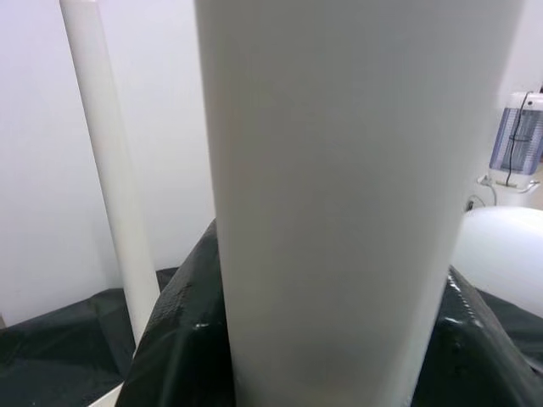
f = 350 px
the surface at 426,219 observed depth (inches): 2.3
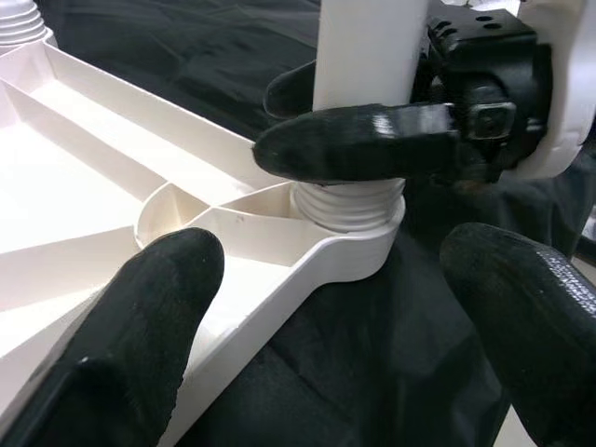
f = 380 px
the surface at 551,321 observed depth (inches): 2.4
